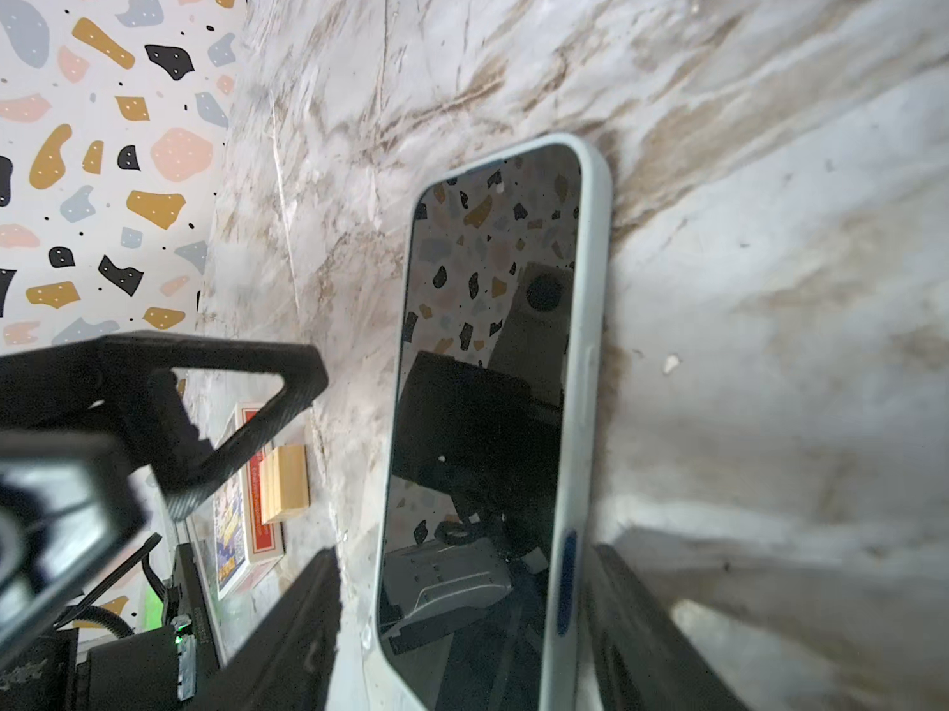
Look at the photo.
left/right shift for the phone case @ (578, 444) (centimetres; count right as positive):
2.5
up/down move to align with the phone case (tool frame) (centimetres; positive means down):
-2.3
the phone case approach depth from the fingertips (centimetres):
1.2
